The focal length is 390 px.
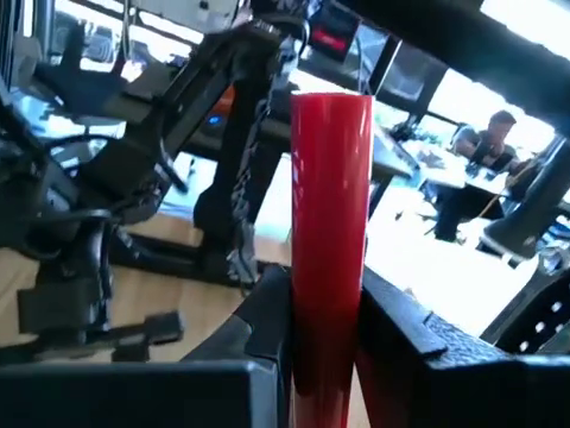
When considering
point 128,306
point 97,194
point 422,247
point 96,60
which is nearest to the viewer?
point 97,194

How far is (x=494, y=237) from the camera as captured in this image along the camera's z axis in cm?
187.3

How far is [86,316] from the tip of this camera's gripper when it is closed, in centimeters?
26.6

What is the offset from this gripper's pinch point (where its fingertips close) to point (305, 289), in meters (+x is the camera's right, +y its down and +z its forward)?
(-0.007, -0.003, -0.028)

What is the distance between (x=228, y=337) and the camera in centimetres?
6.5

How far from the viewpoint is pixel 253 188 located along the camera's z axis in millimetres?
1007

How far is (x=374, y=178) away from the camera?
1.005 m

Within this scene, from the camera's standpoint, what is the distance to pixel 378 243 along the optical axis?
3.859 ft

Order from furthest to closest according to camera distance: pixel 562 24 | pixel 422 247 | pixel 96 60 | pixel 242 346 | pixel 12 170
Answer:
1. pixel 562 24
2. pixel 96 60
3. pixel 422 247
4. pixel 12 170
5. pixel 242 346

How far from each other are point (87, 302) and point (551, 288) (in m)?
0.394

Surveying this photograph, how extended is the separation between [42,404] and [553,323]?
40.5 centimetres

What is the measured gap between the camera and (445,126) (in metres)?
3.466

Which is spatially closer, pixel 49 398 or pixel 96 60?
pixel 49 398

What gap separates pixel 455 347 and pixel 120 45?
2806 millimetres

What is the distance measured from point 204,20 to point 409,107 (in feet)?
6.253

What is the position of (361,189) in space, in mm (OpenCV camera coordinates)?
(15, -5, 76)

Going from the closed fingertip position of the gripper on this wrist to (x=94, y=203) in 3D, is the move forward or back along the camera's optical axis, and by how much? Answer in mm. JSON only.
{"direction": "forward", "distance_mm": 234}

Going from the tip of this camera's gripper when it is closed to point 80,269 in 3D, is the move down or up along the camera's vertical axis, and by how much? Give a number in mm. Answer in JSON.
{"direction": "down", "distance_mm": 28}

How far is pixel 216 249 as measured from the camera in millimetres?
669

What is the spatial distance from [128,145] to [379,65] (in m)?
1.154

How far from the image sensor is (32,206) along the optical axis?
11.19 inches

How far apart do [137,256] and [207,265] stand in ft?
0.381

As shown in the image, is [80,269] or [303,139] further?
[80,269]

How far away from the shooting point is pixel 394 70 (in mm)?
3300

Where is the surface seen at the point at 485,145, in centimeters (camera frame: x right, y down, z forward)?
(140.5, -48.0, 268.4)

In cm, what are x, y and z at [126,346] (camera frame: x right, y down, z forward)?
(-13.7, 11.4, 33.0)

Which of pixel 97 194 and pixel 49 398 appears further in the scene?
pixel 97 194
